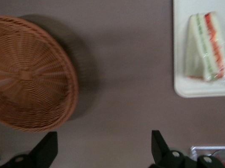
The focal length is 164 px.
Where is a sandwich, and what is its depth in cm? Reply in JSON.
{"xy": [207, 48], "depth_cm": 30.3}
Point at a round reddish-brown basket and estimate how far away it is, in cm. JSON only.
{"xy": [27, 73], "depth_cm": 42.6}
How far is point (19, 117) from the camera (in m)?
0.447
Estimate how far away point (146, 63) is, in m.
0.394
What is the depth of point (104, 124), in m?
0.468
